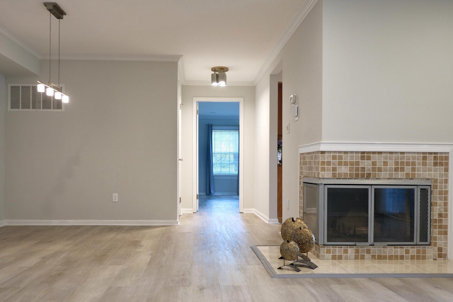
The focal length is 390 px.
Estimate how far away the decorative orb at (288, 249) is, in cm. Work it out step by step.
Edge pixels: (289, 240), (289, 260)
True size ~ 15.4 cm
Size in pixels = 260 - 240 = 20 px
Depth = focal length * true size / size in pixels = 390 * 15.4 / 20 = 300.3 cm
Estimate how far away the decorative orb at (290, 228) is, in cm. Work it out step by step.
Edge pixels: (281, 237), (303, 220)
True size ~ 24.0 cm
Size in pixels = sqrt((303 - 281)**2 + (237 - 220)**2) = 28 px
Depth = focal length * true size / size in pixels = 390 * 24.0 / 28 = 334.3 cm
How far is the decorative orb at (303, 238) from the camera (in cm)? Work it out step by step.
Edge pixels: (303, 228), (303, 253)
True size ~ 20.7 cm
Size in pixels = 253 - 228 = 25 px
Depth = focal length * true size / size in pixels = 390 * 20.7 / 25 = 322.9 cm
